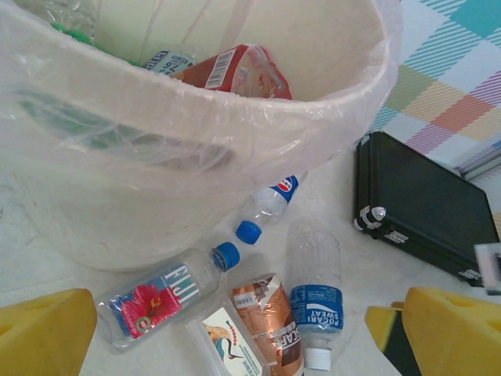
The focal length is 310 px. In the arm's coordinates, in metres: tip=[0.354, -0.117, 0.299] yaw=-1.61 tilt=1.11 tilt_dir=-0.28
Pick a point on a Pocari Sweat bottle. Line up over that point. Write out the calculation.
Pocari Sweat bottle: pixel (315, 301)
Spot straight below the gripper: (126, 369)
Error right in the image ≈ 0.188 m
Error up in the image ≈ 0.071 m
Image right, in the arm's axes = (cos(yaw), sin(yaw)) = (cos(-1.61), sin(-1.61)) = (-0.039, -0.999)
Image up, in the arm's axes = (-sin(yaw), cos(yaw)) = (0.999, -0.039)
Move = error right · image right + error up · image up = 0.188 · (-0.039, -0.999) + 0.071 · (0.999, -0.039) = (0.064, -0.191) m
Goal = tip + move = (0.354, -0.117) + (0.064, -0.191) = (0.418, -0.308) m
Distance to move = √(0.064² + (-0.191)²) = 0.201 m
Lined up before moving (within 0.02 m)? 0.201 ≥ 0.02, so no
